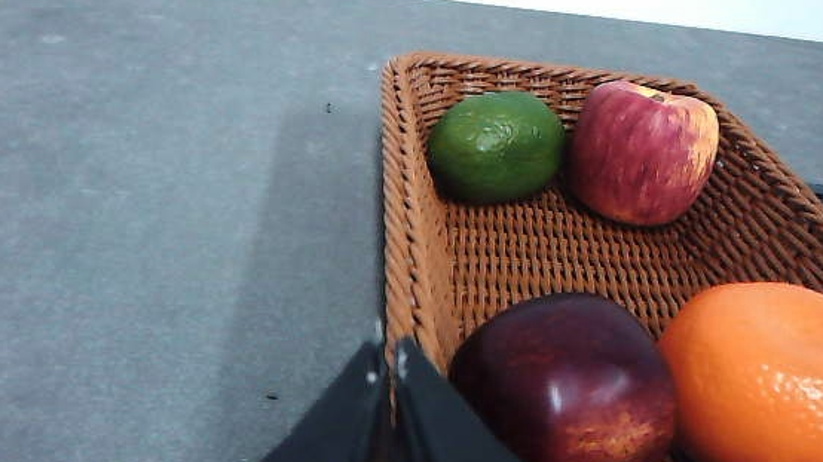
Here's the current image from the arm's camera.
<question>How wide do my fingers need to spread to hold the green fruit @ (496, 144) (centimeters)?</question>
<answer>7.2 cm</answer>
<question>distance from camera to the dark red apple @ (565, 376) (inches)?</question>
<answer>7.5 in</answer>
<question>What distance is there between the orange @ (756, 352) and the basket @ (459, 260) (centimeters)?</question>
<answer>13.8 cm</answer>
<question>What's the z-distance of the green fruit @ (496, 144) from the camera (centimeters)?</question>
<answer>33.3 cm</answer>
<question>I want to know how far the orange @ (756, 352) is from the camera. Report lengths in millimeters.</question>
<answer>209 mm</answer>
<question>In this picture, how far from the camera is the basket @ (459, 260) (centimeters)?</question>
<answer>32.0 cm</answer>
